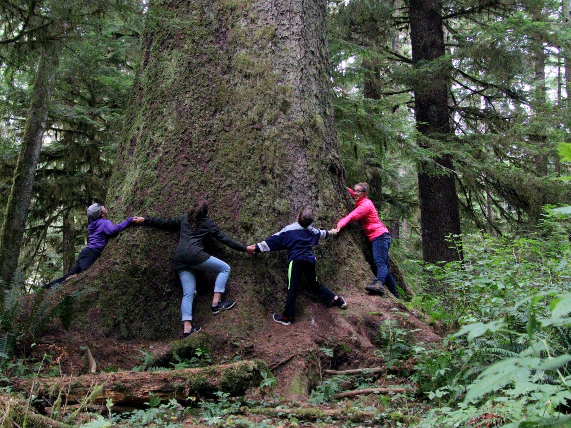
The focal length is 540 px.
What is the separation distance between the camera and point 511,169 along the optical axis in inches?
489

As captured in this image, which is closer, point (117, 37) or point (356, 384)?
point (356, 384)

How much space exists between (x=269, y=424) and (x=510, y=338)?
5.97 feet

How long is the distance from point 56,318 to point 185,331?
52.4 inches

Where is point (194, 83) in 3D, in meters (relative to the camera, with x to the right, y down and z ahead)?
(-1.13, -1.62, 6.58)

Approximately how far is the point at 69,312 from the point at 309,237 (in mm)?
2621

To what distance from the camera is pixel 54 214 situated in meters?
13.6

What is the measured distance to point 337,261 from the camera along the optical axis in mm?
6429

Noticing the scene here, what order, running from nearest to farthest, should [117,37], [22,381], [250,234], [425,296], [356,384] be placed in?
[22,381]
[356,384]
[250,234]
[425,296]
[117,37]

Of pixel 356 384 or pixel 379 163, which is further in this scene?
pixel 379 163

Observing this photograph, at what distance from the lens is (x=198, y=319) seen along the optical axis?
5.80 metres

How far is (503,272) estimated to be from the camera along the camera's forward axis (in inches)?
228

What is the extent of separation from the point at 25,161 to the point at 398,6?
1081 centimetres

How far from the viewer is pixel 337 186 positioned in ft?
22.4

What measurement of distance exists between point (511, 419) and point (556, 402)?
0.55m

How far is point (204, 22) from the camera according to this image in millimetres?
6763

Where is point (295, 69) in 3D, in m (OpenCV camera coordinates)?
(0.12, -1.78, 6.67)

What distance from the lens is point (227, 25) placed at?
6708 millimetres

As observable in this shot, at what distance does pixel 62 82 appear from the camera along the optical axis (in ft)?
38.1

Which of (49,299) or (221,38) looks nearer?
(49,299)

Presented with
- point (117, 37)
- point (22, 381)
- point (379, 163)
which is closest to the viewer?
point (22, 381)

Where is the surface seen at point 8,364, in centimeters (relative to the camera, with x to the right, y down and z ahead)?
(-248, 135, 462)

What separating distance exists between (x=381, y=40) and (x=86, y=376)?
12455mm
